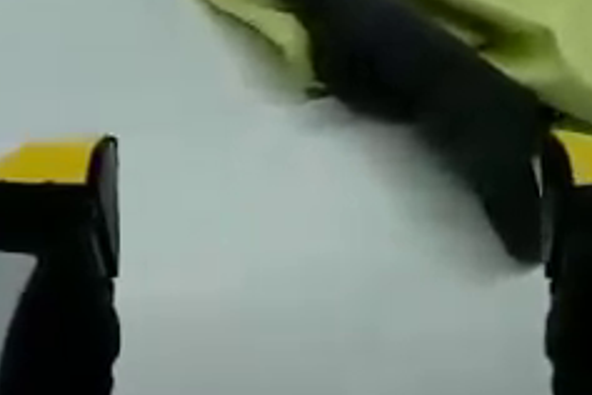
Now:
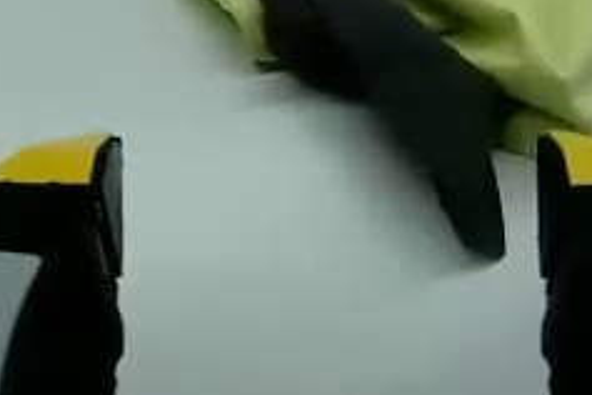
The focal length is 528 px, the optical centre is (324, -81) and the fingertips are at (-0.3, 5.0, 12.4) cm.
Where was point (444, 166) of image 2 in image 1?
[489, 182]
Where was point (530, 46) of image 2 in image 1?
[565, 56]
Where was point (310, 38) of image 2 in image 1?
[352, 62]
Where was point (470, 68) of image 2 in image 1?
[509, 82]
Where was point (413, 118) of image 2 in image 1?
[457, 137]
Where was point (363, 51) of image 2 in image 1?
[404, 72]
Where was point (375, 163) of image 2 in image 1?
[424, 184]
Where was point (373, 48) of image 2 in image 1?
[414, 68]
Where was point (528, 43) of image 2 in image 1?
[563, 54]
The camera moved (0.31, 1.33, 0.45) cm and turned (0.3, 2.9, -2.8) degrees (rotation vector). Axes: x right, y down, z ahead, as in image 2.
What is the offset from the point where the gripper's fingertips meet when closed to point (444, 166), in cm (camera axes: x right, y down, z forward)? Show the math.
In image 1: (489, 182)
Lens distortion: too large to triangulate
Estimated depth ≈ 18.9 cm
Right of the camera ≈ 4.8 cm
Down from the camera ≈ 9.8 cm
Offset = (right, down, depth) - fingertips = (4.8, 9.8, 18.9) - (-0.3, 5.0, 12.4) = (5.1, 4.8, 6.5) cm
Between the fingers? no
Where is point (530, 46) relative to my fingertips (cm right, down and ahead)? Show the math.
In image 1: (565, 56)
Lens distortion: too large to triangulate
Estimated depth ≈ 20.5 cm
Right of the camera ≈ 8.7 cm
Down from the camera ≈ 5.3 cm
Offset = (right, down, depth) - fingertips = (8.7, 5.3, 20.5) - (-0.3, 5.0, 12.4) = (9.0, 0.3, 8.1) cm
Between the fingers? no
